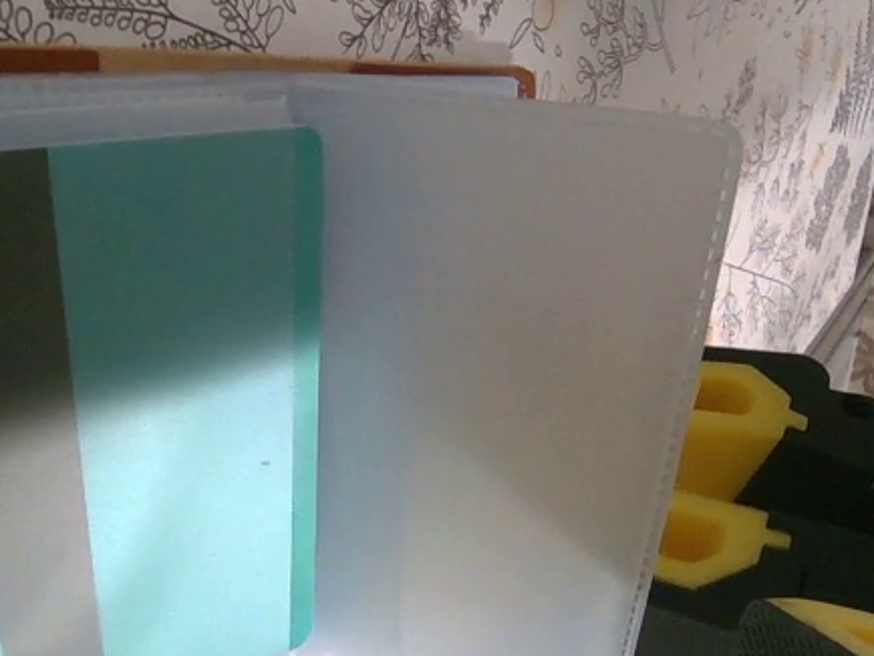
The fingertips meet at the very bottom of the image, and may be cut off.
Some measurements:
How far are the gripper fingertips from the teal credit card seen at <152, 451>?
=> 3.5 centimetres
